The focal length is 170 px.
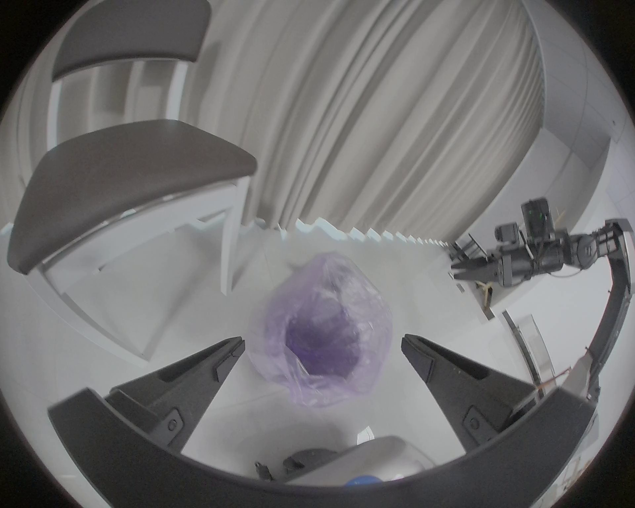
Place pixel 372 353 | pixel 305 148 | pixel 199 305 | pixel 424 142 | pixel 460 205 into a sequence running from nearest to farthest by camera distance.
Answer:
pixel 372 353, pixel 199 305, pixel 305 148, pixel 424 142, pixel 460 205

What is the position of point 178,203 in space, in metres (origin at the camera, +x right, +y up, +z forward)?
(-0.193, 0.071, 0.191)

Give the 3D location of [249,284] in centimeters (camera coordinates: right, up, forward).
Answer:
(-24.4, -10.7, 59.2)

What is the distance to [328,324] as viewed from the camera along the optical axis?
0.394 metres

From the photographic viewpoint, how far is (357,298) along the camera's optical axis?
40.3 cm

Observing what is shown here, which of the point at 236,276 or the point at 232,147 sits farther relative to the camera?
the point at 236,276

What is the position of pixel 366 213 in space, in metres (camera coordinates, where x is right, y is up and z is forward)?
(0.323, 0.270, 1.068)

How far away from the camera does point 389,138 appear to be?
70.1 cm

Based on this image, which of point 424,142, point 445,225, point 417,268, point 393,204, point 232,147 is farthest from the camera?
point 445,225

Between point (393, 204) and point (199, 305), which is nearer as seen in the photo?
point (199, 305)

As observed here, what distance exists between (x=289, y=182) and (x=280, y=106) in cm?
29.1

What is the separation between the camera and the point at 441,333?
85.9cm

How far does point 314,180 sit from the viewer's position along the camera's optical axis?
0.716 metres

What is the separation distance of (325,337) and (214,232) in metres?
0.621

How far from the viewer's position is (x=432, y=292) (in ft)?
3.712

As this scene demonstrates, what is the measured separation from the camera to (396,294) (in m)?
0.924

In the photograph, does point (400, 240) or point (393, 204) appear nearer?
point (393, 204)

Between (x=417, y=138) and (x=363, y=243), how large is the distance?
727 mm

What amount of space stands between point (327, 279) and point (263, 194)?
0.550 meters

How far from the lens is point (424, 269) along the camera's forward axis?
1.336 metres

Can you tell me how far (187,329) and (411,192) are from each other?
1364mm

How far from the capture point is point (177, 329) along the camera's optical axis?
0.376 m

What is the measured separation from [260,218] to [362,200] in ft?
1.851
